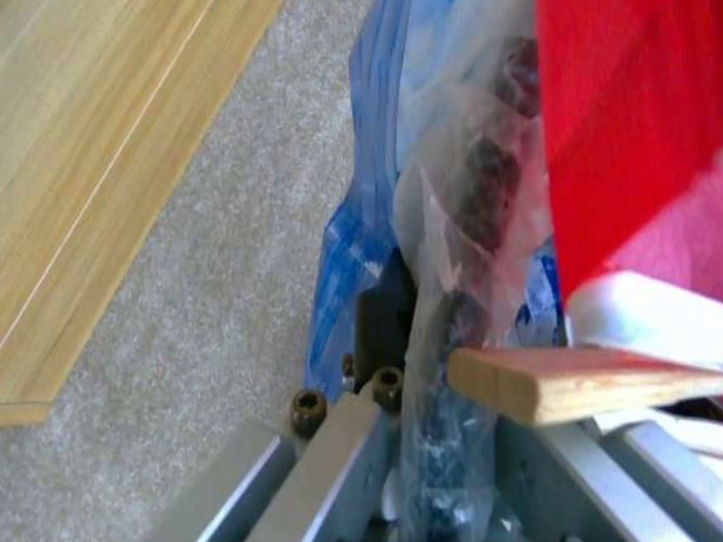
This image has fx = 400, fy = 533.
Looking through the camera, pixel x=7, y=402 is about 34.8 cm away.
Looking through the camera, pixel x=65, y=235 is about 33.8 cm away.
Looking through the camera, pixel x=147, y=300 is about 42.1 cm away.
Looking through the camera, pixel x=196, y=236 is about 43.4 cm away.
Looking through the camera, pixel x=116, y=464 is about 39.1 cm away.
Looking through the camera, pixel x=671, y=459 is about 7.3 cm away.
